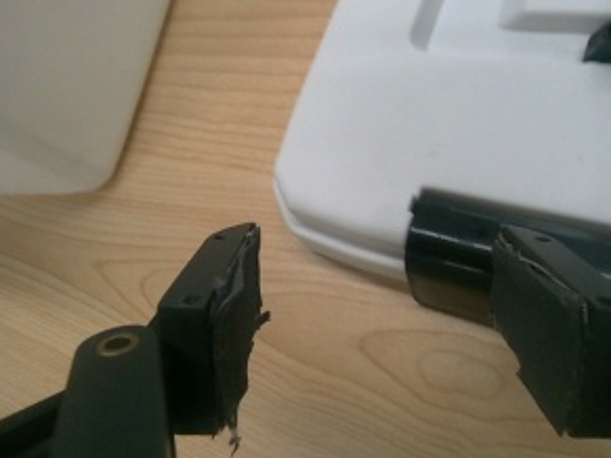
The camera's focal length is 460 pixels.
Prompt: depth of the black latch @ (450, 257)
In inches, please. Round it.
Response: 5 in

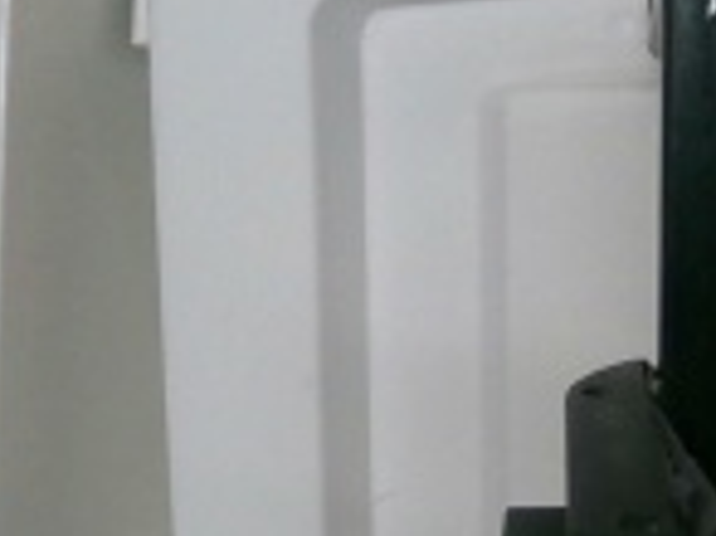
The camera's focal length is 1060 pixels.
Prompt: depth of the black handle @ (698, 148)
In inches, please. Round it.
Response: 3 in

